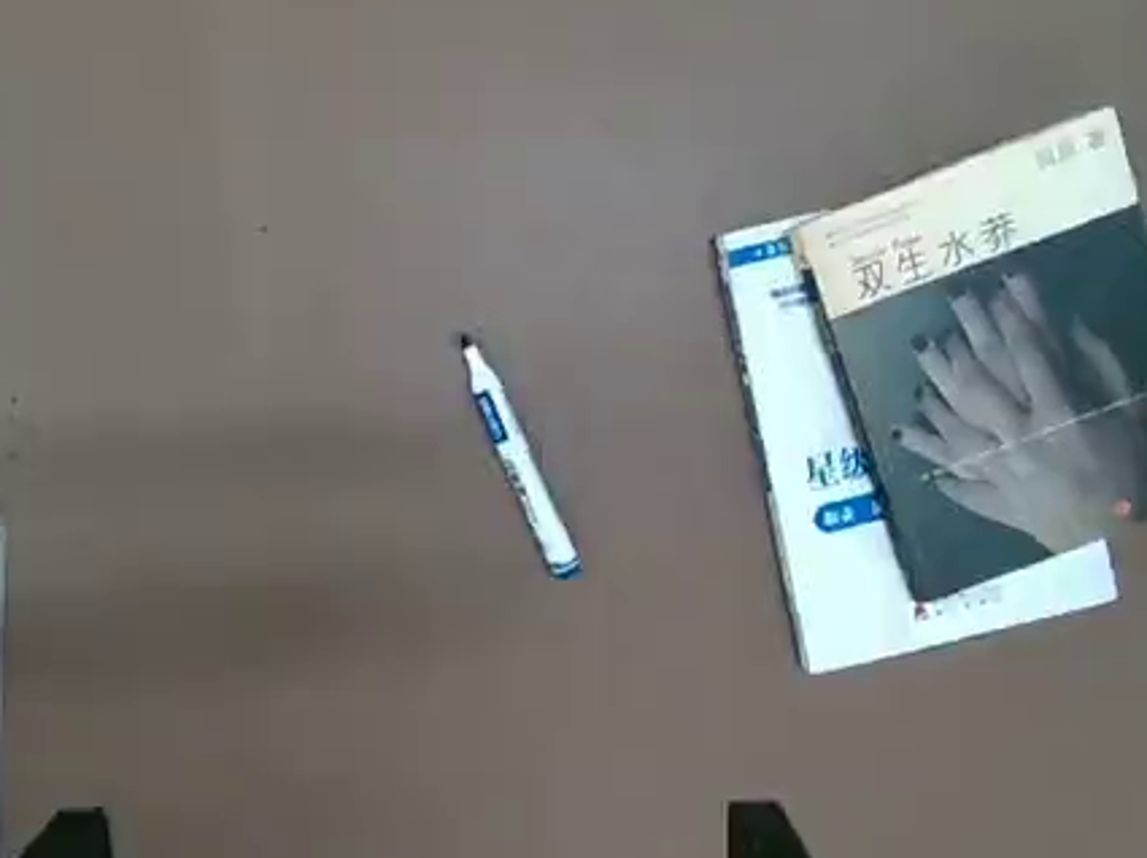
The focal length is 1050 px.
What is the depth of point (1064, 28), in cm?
53.5
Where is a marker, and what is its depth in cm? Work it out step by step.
Pixel: (503, 427)
Opposite edges: (461, 335), (569, 576)
Span in the image = √((569 − 461)² + (576 − 335)²) = 264 px
Actual span ≈ 13.8 cm
Distance from the camera = focal length × actual span / span in the image = 1050 × 13.8 / 264 = 54.9 cm
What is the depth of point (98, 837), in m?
0.153
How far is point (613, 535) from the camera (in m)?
0.556
